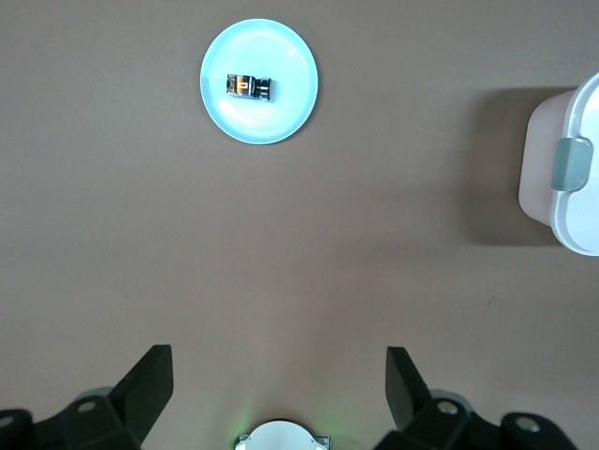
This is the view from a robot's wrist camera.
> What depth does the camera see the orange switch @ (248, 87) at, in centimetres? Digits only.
54.7
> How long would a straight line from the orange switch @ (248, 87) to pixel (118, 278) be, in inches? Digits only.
16.4
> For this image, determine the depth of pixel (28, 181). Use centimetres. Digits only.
63.1
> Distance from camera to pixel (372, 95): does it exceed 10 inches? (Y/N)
Y
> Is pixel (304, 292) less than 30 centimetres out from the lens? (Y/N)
N
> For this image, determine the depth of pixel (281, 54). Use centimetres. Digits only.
56.2
